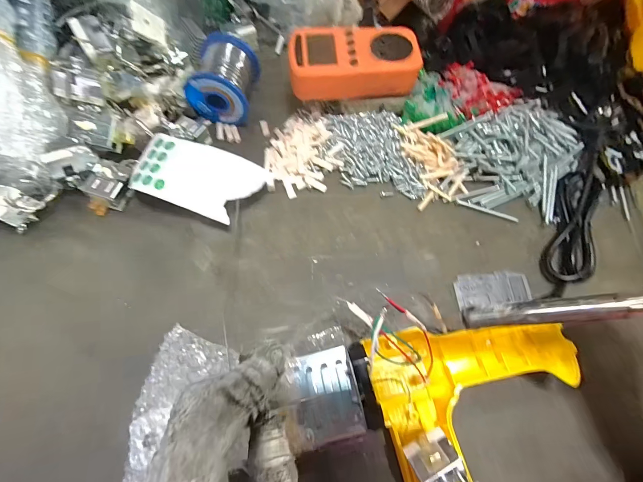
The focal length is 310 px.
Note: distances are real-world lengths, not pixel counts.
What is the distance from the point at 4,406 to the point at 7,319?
6.8 cm

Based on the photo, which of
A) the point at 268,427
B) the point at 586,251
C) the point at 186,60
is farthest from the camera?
the point at 186,60

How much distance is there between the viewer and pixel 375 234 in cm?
30.2

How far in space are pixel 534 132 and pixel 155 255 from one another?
0.402 m

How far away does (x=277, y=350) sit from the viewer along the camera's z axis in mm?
139

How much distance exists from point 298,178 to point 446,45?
9.48 inches

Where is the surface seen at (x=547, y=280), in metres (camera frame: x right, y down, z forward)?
(0.209, 0.037, 0.285)

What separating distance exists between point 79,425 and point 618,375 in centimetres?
43.6

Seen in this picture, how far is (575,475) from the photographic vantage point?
0.230 m

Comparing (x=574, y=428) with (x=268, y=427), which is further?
(x=574, y=428)

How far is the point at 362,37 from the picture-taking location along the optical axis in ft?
1.006

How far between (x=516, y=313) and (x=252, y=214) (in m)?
0.232

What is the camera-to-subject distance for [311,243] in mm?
296

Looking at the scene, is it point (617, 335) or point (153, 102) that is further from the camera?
point (153, 102)

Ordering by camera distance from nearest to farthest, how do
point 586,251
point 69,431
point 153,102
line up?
point 69,431 < point 586,251 < point 153,102

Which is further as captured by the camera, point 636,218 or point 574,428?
point 636,218

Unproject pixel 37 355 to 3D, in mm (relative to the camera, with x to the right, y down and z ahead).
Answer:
(-231, 94, 251)

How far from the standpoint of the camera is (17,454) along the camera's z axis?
22.4 cm

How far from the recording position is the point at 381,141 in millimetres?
327

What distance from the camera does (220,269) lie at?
0.928 feet

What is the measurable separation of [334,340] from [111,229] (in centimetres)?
23.3

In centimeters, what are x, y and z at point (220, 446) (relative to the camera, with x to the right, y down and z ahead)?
(-3.8, 7.8, 11.7)

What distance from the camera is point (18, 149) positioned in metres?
0.262
